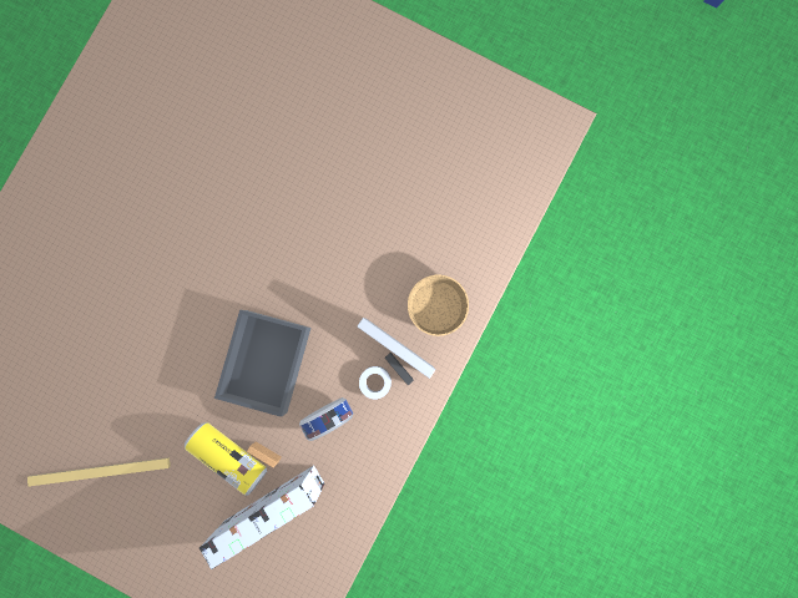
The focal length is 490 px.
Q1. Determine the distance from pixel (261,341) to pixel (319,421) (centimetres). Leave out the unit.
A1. 18.5

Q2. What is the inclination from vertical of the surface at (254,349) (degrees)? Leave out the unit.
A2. 90

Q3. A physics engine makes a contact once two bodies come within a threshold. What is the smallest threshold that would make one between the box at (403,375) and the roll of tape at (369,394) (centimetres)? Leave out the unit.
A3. 1.3

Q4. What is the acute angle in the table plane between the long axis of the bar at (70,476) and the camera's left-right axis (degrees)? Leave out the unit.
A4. 7

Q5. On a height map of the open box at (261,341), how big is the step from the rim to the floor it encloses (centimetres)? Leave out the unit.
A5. 3.6

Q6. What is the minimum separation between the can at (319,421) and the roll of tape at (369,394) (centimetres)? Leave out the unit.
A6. 2.9

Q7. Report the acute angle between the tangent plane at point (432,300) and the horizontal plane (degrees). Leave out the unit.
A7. 0

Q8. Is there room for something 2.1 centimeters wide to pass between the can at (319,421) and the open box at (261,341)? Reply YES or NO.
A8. YES

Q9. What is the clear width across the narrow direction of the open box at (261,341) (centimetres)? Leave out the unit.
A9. 10.3

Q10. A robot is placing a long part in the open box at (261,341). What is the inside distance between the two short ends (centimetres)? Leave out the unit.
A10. 14.0

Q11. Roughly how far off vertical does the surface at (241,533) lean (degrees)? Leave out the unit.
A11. 90

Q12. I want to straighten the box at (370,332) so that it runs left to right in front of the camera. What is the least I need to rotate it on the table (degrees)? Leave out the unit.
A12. 35

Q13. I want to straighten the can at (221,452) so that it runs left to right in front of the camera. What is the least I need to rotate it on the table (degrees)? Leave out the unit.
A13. 36

